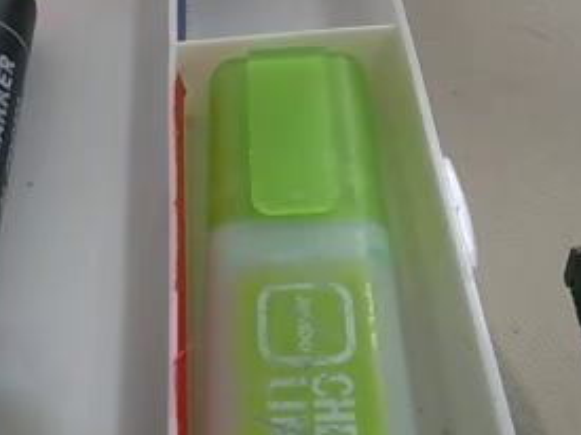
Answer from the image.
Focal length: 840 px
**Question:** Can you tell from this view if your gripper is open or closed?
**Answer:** No, too little of the gripper is in view to tell if it is open or closed.

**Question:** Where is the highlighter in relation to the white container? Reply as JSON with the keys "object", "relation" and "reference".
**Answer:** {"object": "highlighter", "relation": "in", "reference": "white container"}

**Question:** Is the point at (x=1, y=322) in excess of 7 centimetres from the lens?
**Answer:** yes

**Question:** Are the camera and the point at (x=189, y=70) separated by more than 6.5 centimetres?
**Answer:** yes

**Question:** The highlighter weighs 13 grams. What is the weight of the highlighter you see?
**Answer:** 13 grams

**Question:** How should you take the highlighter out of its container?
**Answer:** Grip it gently by the sides of its body and lift it straight up, so that the cap doesn't come off.

**Question:** What is the distance between the camera and the lime-green marker at (x=305, y=385)?
**Answer:** 10.3 centimetres

